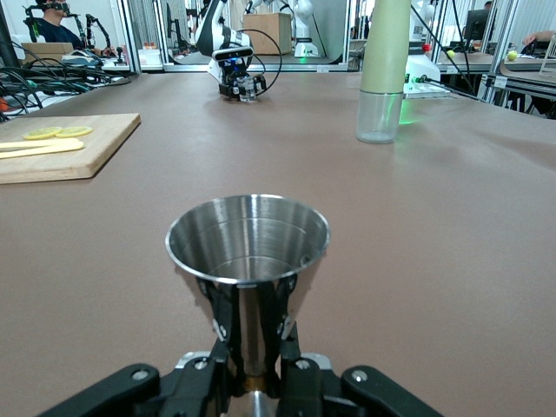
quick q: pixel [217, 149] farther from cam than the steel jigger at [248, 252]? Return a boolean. true
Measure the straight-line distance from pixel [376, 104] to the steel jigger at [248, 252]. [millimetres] approx. 491 mm
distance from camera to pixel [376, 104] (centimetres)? approx. 55.7 cm
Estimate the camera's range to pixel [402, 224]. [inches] approx. 13.1 in
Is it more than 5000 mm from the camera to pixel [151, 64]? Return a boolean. false
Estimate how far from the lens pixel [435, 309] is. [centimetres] approx. 22.9 cm
